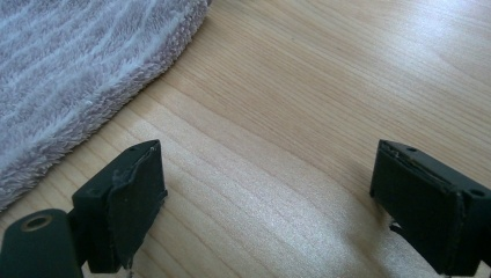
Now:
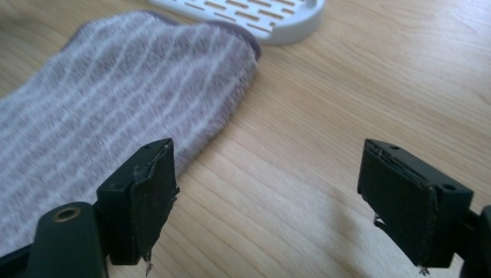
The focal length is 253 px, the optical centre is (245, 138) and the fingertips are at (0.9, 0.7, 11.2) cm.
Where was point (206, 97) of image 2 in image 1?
[143, 33]
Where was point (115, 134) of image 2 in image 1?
[24, 72]
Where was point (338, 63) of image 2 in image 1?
[299, 17]
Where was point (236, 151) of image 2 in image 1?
[179, 100]
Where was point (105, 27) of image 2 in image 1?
out of view
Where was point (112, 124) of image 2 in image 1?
[23, 60]
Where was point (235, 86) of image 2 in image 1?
[179, 23]
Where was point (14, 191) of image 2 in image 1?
out of view
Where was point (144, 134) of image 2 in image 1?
[62, 72]
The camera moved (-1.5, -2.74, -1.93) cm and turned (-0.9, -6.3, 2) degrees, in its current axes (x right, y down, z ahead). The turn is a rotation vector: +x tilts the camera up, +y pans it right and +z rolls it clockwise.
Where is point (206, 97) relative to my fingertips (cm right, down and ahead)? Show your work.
In image 1: (143, 33)
Lens distortion: small
Corrected for the turn = (143, 33) rotated by (0.9, 6.3, -2) degrees = (170, 35)
Disparity in y = 35 - 97 = -62 px
Pixels from centre = 35 - 138 = -103 px
Depth = (focal length * move down - pixels from centre * move ahead) / disparity = (253 * (-2.74) - (-103) * (-1.93)) / (-62) = (-693.22 - 198.79) / (-62) = -892.01 / (-62) = 14.4 cm
Right of the camera = (x - centre x) * depth / focal length = (206 - 245) * 14.4 / 253 = -2.2 cm
Down from the camera = (y - centre y) * depth / focal length = (97 - 138) * 14.4 / 253 = -2.3 cm
From the fingertips = (right, down, depth) - fingertips = (-2.2, -2.3, 14.4) - (0.9, 0.7, 11.2) = (-3.1, -3.0, 3.2) cm
Between the fingers? no
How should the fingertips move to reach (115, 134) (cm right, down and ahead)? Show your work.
In image 1: (24, 72)
Lens distortion: small
Corrected for the turn = (24, 72) rotated by (0.9, 6.3, -2) degrees = (66, 80)
Disparity in y = 80 - 134 = -54 px
Pixels from centre = 80 - 138 = -58 px
Depth = (focal length * move down - pixels from centre * move ahead) / disparity = (253 * (-2.74) - (-58) * (-1.93)) / (-54) = (-693.22 - 111.94) / (-54) = -805.16 / (-54) = 14.9 cm
Right of the camera = (x - centre x) * depth / focal length = (115 - 245) * 14.9 / 253 = -7.7 cm
Down from the camera = (y - centre y) * depth / focal length = (134 - 138) * 14.9 / 253 = -0.2 cm
From the fingertips = (right, down, depth) - fingertips = (-7.7, -0.2, 14.9) - (0.9, 0.7, 11.2) = (-8.6, -0.9, 3.7) cm
Between the fingers? no
